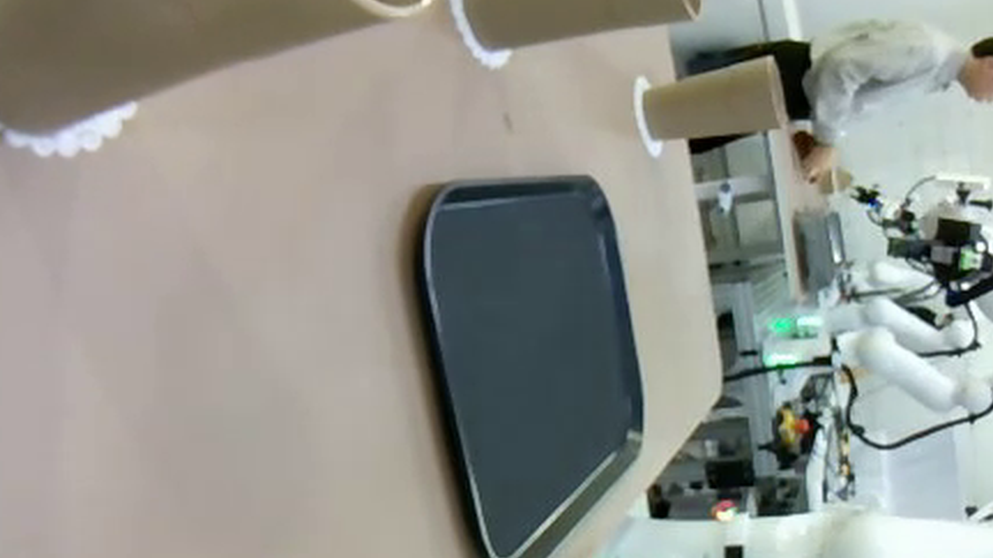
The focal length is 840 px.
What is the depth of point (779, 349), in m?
2.684
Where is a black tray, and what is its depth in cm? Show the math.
Position in the image: (528, 328)
Edge pixels: (503, 180), (564, 534)
Apparent span = sqrt((564 - 503)^2 + (534 - 180)^2) = 359 px
Real span: about 26.2 cm
Depth = focal length * real span / apparent span = 840 * 26.2 / 359 = 61.3 cm
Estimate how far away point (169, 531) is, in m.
0.292
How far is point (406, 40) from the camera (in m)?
0.484
